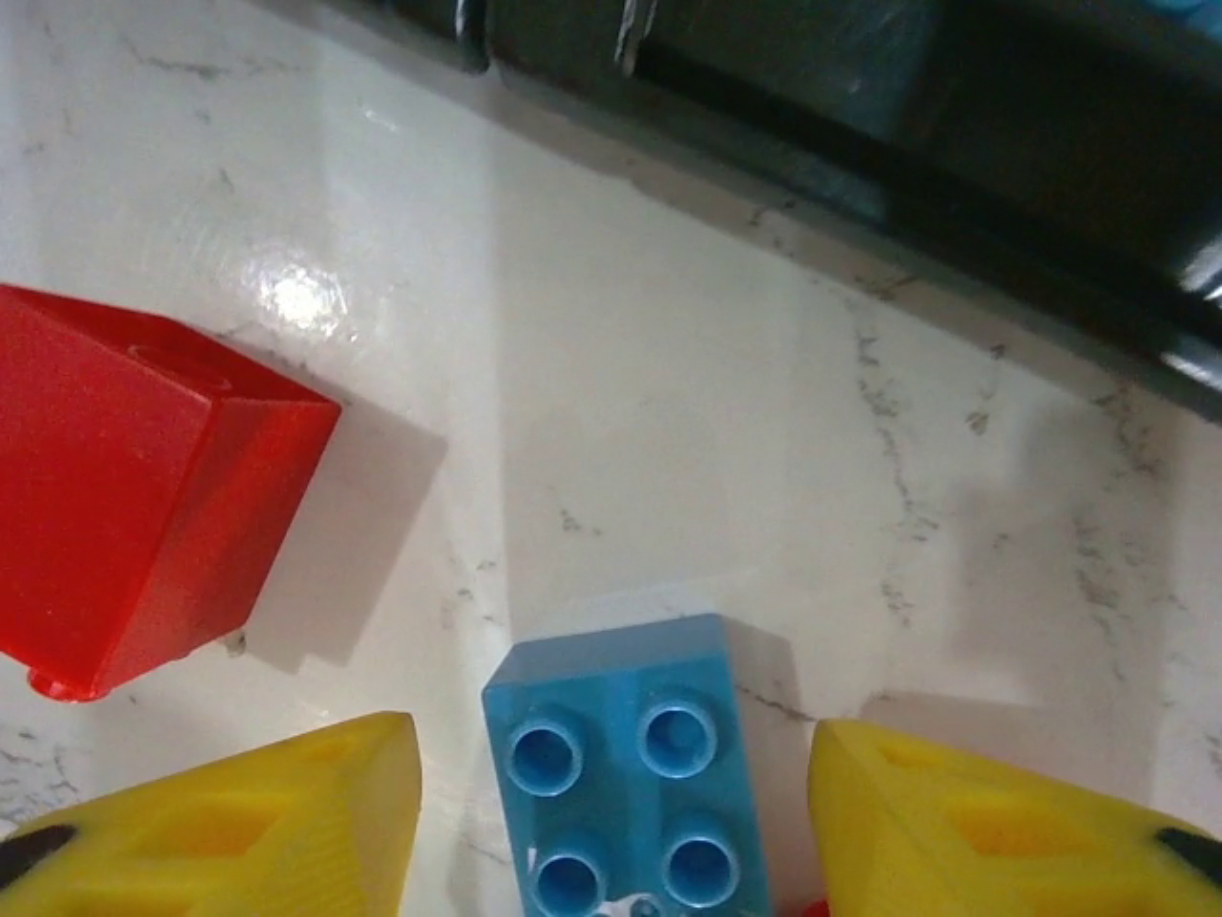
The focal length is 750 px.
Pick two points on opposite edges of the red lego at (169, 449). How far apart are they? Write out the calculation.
Real span: about 4.8 cm
Edges: (169, 319), (169, 660)
Span in the image = 660 - 319 = 341 px
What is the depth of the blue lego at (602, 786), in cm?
9.5
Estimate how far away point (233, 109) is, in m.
0.112
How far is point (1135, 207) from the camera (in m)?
0.067
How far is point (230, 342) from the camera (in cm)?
11.4
